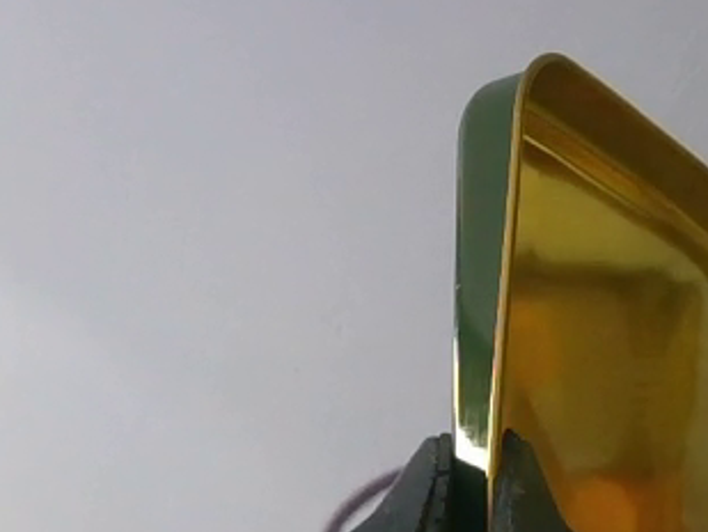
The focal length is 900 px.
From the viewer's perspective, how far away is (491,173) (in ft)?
0.442

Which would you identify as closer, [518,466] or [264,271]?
[518,466]

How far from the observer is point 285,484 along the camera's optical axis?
2.521 ft

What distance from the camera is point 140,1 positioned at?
806 millimetres

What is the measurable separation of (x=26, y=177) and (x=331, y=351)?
1.023 ft

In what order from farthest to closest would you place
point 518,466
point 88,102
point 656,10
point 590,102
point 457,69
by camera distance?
point 88,102 → point 457,69 → point 656,10 → point 590,102 → point 518,466

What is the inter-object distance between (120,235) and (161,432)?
17.2cm

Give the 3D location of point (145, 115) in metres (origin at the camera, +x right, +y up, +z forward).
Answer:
(-0.170, 0.123, 0.807)

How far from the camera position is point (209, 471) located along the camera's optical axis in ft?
2.596

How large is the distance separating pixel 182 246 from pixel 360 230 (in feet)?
0.517

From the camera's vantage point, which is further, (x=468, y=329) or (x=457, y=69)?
(x=457, y=69)

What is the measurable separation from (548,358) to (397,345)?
572 millimetres

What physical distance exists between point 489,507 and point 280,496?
681 millimetres

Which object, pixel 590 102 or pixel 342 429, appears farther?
pixel 342 429

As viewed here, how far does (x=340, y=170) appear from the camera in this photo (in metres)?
0.750

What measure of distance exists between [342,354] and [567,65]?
0.612 m

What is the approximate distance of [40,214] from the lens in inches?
33.13

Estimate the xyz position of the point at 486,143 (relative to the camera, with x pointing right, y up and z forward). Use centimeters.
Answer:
(2.0, 1.9, 13.8)

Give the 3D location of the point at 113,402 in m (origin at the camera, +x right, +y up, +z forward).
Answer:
(-0.206, -0.120, 0.821)

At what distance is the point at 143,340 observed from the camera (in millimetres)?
810

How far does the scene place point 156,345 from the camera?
806 millimetres

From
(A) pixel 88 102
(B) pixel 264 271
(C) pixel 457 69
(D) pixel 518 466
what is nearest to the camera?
(D) pixel 518 466

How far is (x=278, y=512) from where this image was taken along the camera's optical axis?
77.1 cm
